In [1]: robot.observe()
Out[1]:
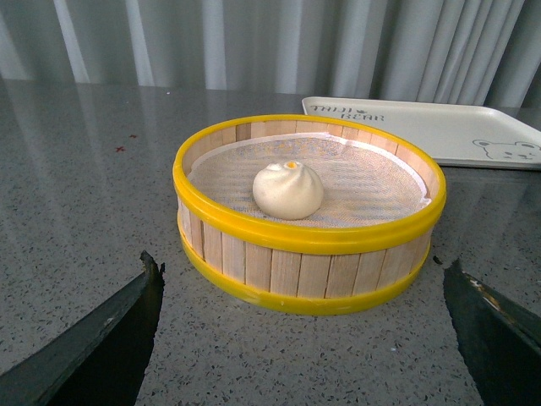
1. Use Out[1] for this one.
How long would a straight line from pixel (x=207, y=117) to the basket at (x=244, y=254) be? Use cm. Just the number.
42.4
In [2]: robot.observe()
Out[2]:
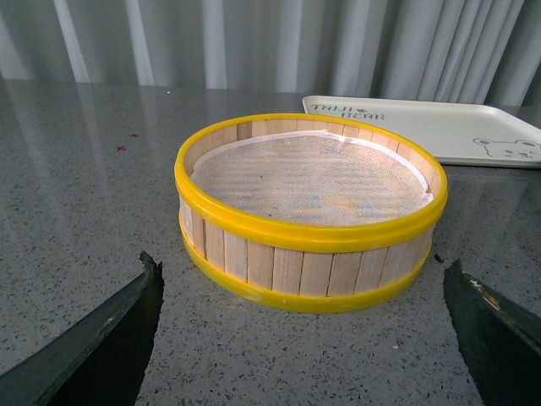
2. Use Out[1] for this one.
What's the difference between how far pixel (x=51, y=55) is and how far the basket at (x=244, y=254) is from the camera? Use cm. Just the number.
48.8
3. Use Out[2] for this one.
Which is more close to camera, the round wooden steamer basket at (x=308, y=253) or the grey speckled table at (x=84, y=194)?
round wooden steamer basket
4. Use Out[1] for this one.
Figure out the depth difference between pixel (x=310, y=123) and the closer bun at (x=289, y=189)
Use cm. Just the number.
11.1
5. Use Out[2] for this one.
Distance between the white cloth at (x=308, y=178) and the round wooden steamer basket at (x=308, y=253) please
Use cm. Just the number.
13.9
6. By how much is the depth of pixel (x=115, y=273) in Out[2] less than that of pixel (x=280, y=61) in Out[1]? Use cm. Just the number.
45.9
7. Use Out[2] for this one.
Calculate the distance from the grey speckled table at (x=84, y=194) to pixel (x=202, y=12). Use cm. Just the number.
47.2
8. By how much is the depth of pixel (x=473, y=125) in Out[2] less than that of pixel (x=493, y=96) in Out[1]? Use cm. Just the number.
13.8
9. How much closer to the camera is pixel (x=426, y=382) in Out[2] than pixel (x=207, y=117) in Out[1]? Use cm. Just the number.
39.6
